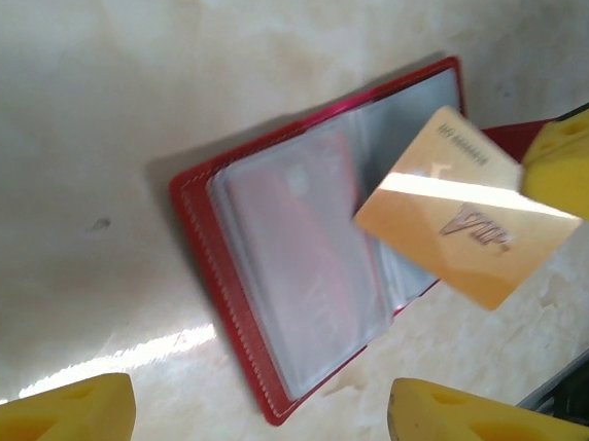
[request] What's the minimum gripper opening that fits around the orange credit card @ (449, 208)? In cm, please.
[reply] 5.3 centimeters
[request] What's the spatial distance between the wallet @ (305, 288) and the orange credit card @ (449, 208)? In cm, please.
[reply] 6.5 centimeters
